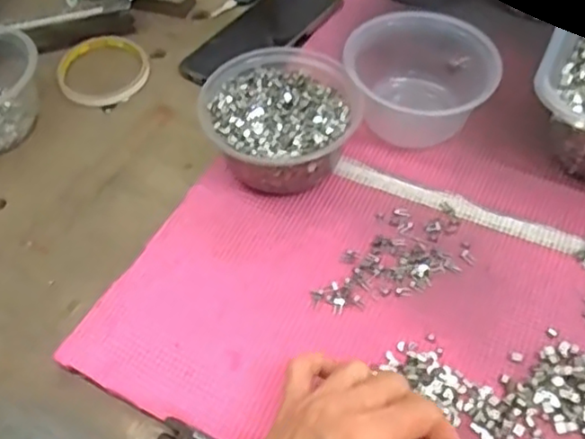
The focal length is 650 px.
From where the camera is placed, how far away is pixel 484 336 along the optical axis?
0.41 meters

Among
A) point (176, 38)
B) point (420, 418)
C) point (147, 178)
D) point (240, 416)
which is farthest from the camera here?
point (176, 38)

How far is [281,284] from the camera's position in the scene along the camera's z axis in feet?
1.43

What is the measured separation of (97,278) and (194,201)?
0.295 feet

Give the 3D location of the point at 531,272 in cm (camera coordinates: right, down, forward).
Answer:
(16.0, 3.5, 43.6)

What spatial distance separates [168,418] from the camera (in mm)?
381

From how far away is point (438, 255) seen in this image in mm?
446

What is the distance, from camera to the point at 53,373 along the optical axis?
415 millimetres

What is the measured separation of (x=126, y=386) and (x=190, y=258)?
0.10 metres

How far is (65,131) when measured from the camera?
549 millimetres

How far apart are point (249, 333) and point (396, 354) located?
9.4 cm

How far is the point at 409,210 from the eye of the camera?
47.1cm

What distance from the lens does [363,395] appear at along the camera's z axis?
33.1cm

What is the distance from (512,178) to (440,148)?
2.27 inches

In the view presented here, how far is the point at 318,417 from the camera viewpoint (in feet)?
1.01

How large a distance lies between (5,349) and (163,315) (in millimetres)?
109

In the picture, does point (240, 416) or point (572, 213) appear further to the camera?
point (572, 213)

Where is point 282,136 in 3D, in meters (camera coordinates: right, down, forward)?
(-0.007, -0.058, 0.452)

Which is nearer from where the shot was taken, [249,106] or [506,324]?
[506,324]

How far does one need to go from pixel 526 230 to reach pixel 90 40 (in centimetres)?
42.6

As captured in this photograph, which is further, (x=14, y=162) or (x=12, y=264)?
(x=14, y=162)

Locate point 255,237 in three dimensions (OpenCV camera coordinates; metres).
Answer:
(-0.027, 0.013, 0.464)

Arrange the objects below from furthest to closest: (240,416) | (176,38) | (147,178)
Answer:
(176,38)
(147,178)
(240,416)
